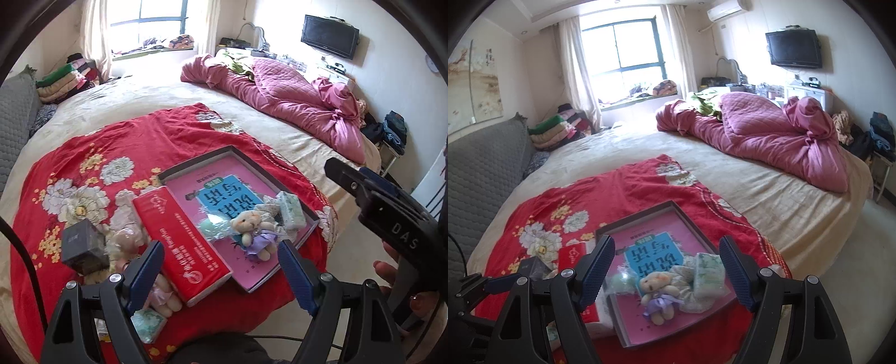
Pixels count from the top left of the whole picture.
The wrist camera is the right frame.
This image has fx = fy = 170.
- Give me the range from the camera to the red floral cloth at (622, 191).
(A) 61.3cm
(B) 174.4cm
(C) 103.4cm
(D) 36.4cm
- (A)
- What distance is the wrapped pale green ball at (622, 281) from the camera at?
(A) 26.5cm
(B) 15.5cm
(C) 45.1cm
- (A)
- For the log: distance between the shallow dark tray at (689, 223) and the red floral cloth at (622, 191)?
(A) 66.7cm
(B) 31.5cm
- (B)
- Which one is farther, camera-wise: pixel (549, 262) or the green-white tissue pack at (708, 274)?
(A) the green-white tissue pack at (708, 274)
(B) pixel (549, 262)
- (B)
